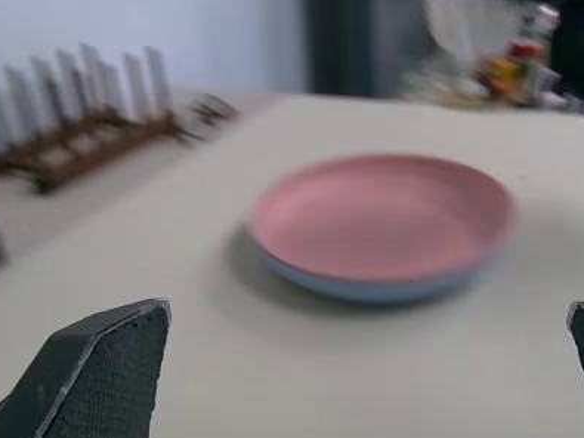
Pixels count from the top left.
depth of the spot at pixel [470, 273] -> The scene depth at the spot at pixel [470, 273] is 353 mm.
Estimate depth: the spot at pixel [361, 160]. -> The distance between the lens and the spot at pixel [361, 160] is 489 mm.
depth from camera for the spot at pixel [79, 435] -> Relative to the camera, the spot at pixel [79, 435] sits at a depth of 67 mm.
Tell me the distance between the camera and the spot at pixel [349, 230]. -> The estimated depth of the spot at pixel [349, 230] from the camera is 430 mm.
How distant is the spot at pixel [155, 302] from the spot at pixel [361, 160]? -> The 3D distance between the spot at pixel [361, 160] and the spot at pixel [155, 302] comes to 406 mm.
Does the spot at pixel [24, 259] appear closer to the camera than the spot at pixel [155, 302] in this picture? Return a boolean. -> false
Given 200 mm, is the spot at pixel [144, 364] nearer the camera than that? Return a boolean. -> true
